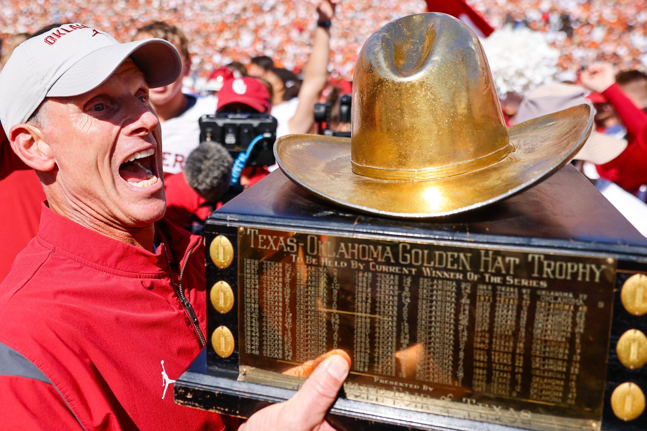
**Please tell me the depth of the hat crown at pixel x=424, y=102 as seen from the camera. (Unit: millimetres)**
roughly 752 millimetres

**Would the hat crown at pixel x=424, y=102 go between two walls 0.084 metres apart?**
no

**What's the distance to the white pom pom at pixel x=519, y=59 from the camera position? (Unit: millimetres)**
roughly 2032 millimetres

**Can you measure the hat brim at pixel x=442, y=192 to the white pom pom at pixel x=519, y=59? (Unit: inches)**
roughly 56.3 inches

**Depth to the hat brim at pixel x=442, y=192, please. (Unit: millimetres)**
roughly 737 millimetres

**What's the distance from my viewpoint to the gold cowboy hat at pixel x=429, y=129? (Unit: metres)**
roughly 0.757 metres

